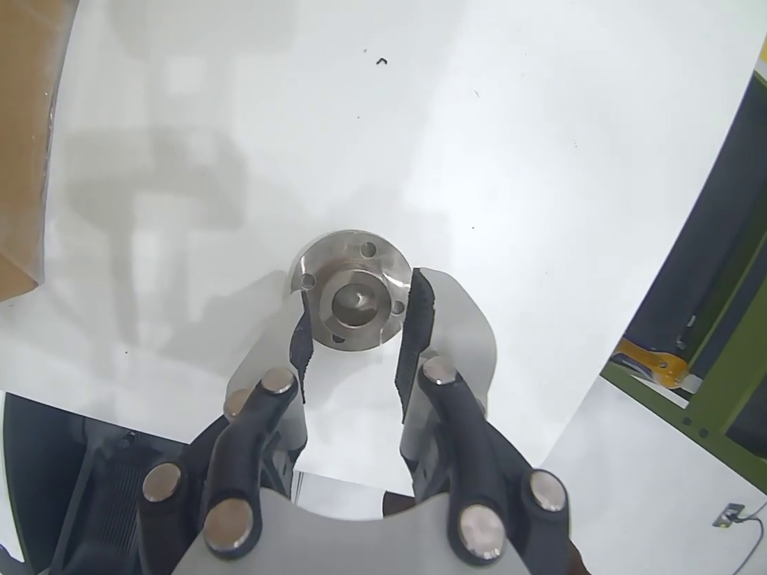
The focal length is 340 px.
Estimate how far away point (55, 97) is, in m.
0.129
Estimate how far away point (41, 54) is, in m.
0.119
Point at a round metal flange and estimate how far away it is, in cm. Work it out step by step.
Pixel: (351, 271)
Edge pixels: (329, 234), (382, 344)
Size in pixels = sqrt((382 - 329)^2 + (344 - 234)^2) = 122 px
Actual size ≈ 5.4 cm
Distance = focal length * actual size / size in pixels = 340 * 5.4 / 122 = 15.0 cm
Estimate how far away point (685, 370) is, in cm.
59.3
